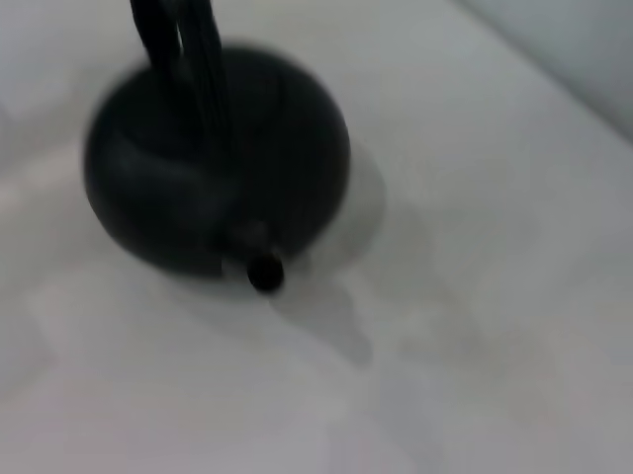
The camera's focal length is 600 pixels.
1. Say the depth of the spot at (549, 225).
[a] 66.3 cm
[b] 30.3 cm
[b]
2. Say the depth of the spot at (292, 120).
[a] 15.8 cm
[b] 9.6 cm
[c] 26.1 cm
[c]
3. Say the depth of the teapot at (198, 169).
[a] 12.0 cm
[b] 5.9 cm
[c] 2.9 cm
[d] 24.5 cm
[d]
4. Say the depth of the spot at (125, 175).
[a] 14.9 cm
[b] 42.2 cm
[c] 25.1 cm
[c]
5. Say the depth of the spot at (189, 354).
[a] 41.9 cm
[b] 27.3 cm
[b]
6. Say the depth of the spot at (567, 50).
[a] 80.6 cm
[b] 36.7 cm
[b]
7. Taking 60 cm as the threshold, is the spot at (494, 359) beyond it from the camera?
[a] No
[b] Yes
[a]
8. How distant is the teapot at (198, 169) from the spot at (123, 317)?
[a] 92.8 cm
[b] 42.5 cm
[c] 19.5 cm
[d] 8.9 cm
[d]
